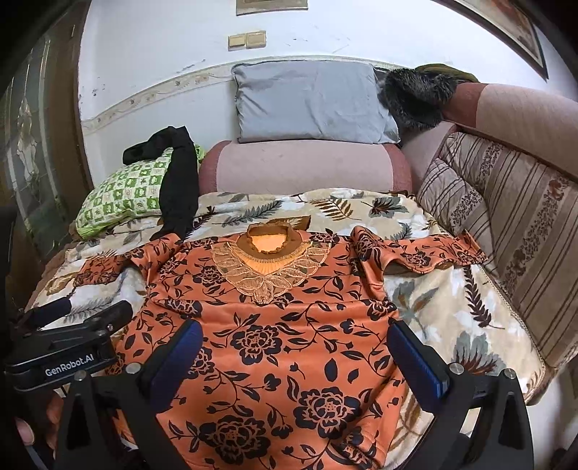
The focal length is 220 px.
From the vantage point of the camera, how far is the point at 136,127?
2.627ft

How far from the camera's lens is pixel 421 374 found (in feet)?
0.230

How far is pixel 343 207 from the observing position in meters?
0.666

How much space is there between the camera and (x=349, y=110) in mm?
704

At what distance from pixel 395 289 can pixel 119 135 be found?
4.671 ft

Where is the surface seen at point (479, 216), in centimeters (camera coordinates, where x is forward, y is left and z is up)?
(44.7, -51.8, 10.4)

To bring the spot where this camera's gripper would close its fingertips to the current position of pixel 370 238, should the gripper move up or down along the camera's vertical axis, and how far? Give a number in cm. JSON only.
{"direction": "up", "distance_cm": 6.8}

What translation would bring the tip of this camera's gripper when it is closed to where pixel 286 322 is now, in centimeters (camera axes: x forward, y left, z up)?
(19.5, 1.0, -6.7)

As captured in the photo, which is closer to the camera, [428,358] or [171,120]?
[428,358]

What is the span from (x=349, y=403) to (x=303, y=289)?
0.711 feet

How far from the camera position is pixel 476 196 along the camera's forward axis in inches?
18.27

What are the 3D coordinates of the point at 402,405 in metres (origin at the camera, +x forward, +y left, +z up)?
(0.209, -0.141, -0.194)

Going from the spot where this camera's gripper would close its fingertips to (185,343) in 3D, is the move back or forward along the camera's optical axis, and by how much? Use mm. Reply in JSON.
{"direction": "back", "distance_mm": 35}

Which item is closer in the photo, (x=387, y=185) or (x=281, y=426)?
(x=281, y=426)

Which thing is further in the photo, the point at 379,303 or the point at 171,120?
the point at 171,120

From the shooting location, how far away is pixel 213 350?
285 mm

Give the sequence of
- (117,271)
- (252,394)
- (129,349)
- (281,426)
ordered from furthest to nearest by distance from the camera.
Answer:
(117,271) > (129,349) > (252,394) > (281,426)

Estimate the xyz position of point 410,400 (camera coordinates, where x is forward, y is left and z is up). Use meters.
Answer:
(0.211, -0.152, -0.190)

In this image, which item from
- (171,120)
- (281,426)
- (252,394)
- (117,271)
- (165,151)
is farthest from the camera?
(171,120)

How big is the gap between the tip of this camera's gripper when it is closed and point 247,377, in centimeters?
18.5

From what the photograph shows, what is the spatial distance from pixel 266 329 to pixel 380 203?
22.13 inches

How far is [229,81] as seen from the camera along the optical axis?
732mm

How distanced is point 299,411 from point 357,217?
0.543m

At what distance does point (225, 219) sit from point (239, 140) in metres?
0.378

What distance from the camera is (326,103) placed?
694mm

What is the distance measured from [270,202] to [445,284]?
0.534 meters

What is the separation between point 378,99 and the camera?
27.53 inches
